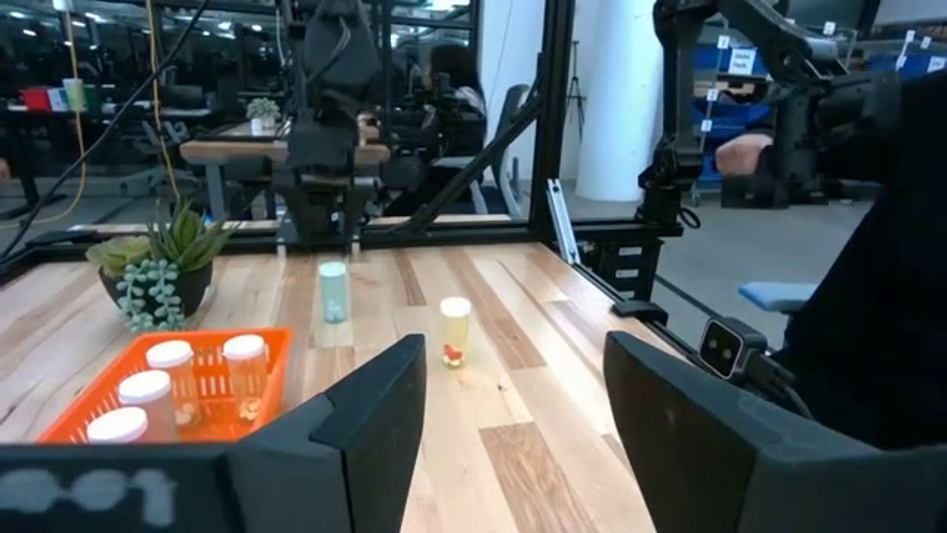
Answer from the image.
Would the left arm have the shorter reach to the round white cap @ (169,354), if arms stood at the photo's left and right edges?
Yes.
To drop the orange basket @ (218,428) out of the shot soonest, which way should the camera pan, right or left?
Right.
